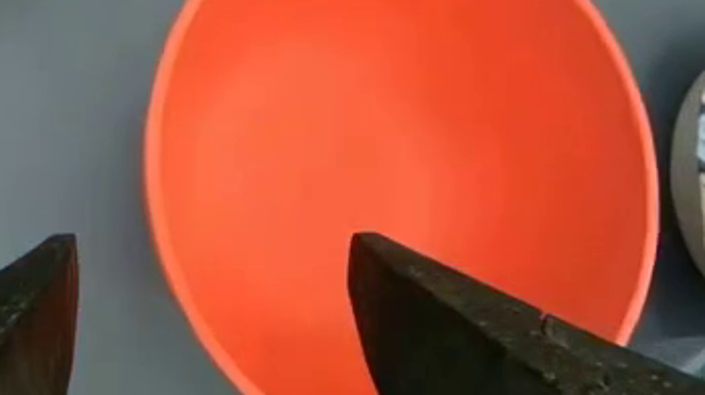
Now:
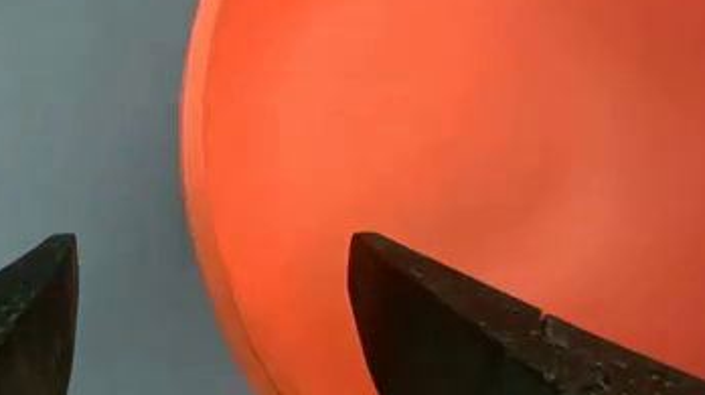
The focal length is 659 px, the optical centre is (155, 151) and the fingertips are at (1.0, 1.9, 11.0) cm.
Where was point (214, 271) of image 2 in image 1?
[177, 274]
